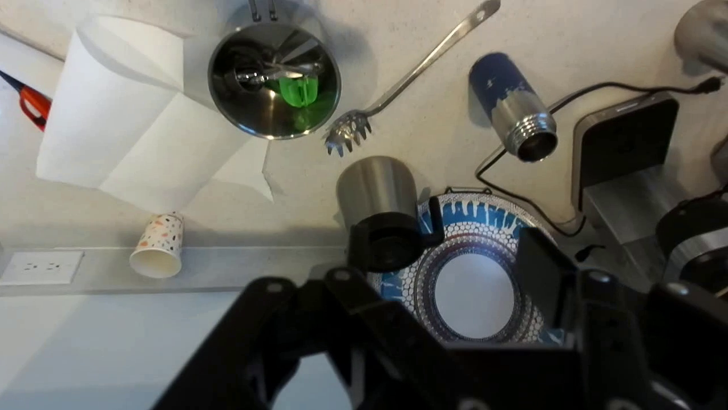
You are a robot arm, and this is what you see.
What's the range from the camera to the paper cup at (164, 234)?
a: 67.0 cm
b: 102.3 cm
a

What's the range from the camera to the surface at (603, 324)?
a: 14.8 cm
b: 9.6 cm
b

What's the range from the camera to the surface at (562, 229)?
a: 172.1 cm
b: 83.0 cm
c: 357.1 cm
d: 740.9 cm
b

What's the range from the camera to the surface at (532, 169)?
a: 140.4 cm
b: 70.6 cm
b

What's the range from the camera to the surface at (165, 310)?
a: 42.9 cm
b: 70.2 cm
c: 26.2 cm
b

